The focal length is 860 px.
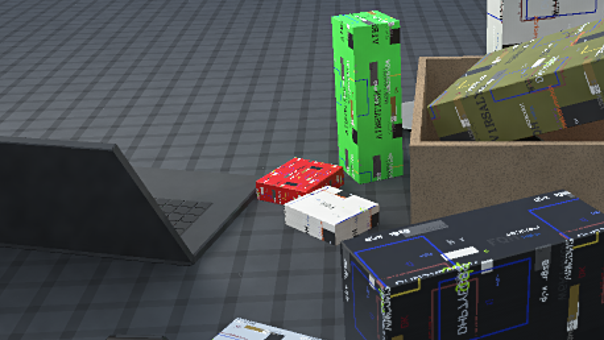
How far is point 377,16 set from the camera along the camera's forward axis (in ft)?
3.564

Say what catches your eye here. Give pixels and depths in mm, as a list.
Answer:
- box (298, 181): 1079 mm
- laptop (41, 193): 885 mm

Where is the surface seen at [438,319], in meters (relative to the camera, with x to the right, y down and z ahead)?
(0.078, 0.085, 0.483)

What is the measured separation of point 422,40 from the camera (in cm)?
179.1

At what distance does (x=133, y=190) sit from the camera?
2.733 feet

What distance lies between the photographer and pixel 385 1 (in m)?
2.160

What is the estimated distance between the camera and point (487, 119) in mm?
845

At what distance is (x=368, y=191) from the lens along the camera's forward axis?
1097 mm

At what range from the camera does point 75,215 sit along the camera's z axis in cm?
91.0

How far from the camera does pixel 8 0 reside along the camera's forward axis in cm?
240.5
